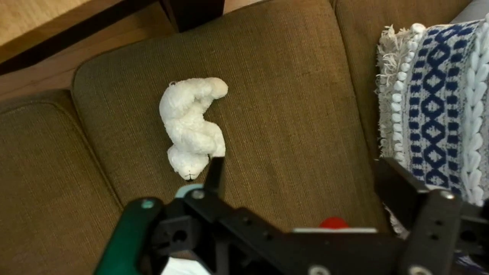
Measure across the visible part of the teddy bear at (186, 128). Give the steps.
Real size ≈ 10.5 cm
Endpoints: (165, 127), (221, 130)
Apparent size = √((221 - 165)² + (130 - 127)²) = 56 px
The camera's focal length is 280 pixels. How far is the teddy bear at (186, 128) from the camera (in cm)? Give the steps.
Depth = focal length · real size / apparent size = 280 · 10.5 / 56 = 52.5 cm
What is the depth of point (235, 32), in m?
0.531
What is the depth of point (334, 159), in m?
0.599
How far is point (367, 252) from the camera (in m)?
0.086
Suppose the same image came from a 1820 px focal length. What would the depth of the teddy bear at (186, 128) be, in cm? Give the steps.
Depth = focal length · real size / apparent size = 1820 · 10.5 / 56 = 341.2 cm
